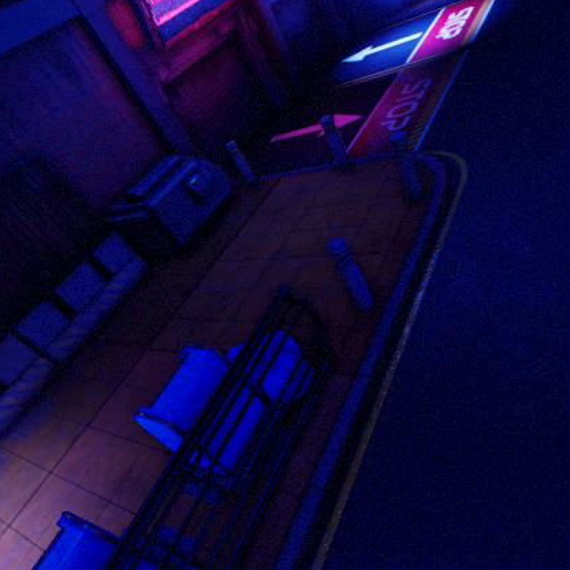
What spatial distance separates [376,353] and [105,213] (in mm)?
6922

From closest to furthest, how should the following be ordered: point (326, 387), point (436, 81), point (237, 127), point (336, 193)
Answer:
point (326, 387), point (336, 193), point (436, 81), point (237, 127)

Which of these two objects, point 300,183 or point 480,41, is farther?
point 480,41

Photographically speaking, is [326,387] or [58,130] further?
[58,130]

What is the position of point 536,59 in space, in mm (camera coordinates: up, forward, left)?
(4620, 8761, -5198)

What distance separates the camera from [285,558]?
3.67 metres

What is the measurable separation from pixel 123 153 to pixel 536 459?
9391 mm

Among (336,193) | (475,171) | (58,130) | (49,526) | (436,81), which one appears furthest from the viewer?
(436,81)

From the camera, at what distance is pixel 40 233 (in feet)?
27.8

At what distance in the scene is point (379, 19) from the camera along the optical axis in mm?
16599

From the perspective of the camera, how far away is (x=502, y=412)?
3.85m

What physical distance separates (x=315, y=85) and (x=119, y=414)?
40.7 ft

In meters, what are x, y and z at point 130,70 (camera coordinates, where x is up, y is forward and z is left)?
(4.41, 9.60, 3.14)

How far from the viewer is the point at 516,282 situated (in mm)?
4870

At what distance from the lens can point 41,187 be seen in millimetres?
8078

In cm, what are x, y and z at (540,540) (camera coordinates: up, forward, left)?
(-191, 302, -191)

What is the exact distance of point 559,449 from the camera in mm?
3392

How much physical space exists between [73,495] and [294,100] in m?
12.5

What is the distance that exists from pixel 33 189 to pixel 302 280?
500 cm

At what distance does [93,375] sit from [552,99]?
9082 millimetres

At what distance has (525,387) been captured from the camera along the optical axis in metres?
3.91

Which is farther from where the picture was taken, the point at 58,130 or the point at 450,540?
the point at 58,130

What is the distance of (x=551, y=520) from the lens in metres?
3.07
